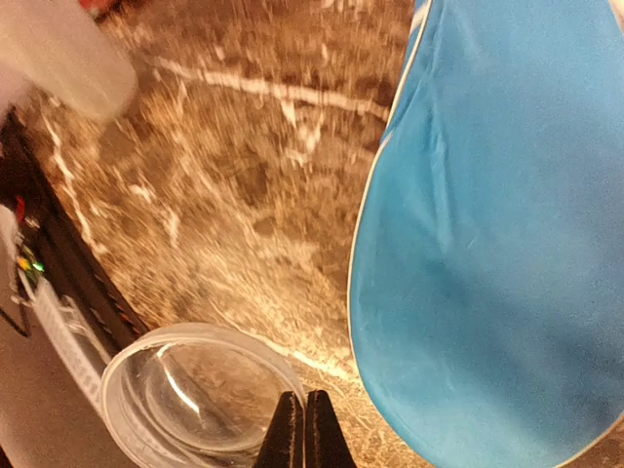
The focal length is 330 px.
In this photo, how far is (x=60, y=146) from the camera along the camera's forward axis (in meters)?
0.317

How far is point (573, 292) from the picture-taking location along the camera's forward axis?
14.9 centimetres

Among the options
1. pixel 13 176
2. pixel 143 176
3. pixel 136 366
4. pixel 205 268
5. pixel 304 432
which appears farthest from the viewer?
pixel 13 176

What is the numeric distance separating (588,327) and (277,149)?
0.234 metres

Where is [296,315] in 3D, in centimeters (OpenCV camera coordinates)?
(-0.4, 5.2, 21.1)

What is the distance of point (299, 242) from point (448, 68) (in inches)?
5.83

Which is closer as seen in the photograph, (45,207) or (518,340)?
(518,340)

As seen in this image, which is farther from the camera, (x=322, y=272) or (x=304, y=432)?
(x=322, y=272)

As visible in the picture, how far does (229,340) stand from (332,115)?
168 millimetres

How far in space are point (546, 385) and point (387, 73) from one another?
0.226 meters

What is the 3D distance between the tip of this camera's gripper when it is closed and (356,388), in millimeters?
115

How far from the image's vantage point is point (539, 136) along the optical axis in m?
0.163

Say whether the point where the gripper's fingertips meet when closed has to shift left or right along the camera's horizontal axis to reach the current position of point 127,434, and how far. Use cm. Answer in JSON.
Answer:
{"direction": "left", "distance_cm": 6.5}

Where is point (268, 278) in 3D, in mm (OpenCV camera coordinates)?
(-23, 29, 219)

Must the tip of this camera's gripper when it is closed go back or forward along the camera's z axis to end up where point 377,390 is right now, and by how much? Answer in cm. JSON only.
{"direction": "forward", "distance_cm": 8.3}

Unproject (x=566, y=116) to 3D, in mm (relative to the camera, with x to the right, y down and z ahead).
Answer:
(166, -74, 156)

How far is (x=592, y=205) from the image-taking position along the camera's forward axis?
0.149m

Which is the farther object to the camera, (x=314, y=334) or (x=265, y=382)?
(x=314, y=334)

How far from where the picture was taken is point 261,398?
103 mm

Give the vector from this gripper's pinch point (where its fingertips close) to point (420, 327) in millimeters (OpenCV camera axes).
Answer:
(66, 0, 82)

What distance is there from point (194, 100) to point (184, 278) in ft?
0.478

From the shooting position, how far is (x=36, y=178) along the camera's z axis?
322mm

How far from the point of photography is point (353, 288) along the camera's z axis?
0.189m

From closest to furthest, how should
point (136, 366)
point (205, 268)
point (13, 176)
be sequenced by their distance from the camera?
point (136, 366) < point (205, 268) < point (13, 176)

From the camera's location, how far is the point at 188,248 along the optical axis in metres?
0.241

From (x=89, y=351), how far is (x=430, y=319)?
0.301 m

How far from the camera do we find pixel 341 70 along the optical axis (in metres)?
0.219
